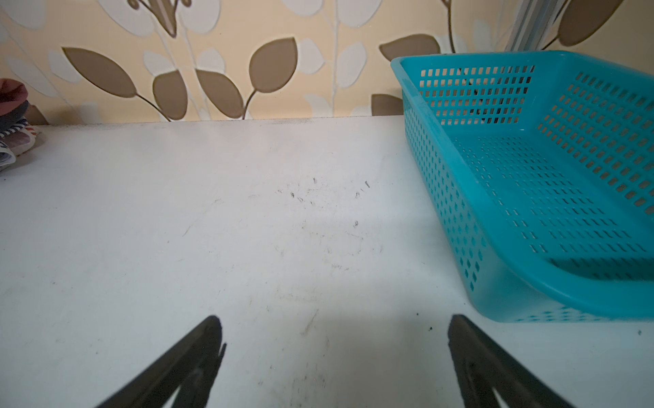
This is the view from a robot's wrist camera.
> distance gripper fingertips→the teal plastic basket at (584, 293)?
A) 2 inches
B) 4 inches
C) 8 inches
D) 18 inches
B
